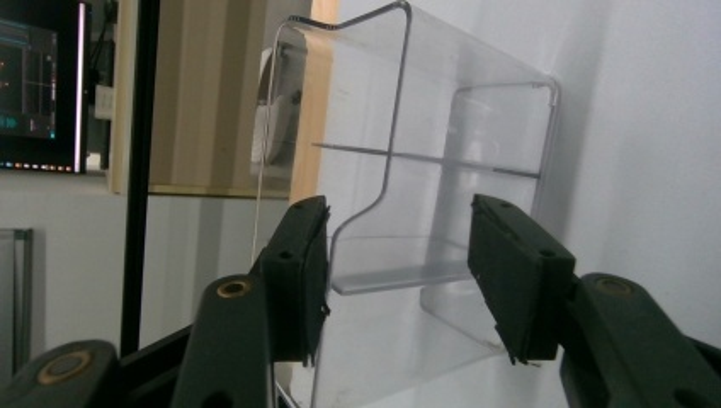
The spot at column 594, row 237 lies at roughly 143 mm from the camera.
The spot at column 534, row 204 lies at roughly 163 mm from the camera.
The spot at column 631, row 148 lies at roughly 134 mm from the camera.
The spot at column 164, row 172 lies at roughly 1194 mm from the camera.
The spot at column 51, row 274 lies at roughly 1040 mm from the camera.
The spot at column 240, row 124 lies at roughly 1347 mm from the camera.
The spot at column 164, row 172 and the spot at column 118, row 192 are 146 mm apart.
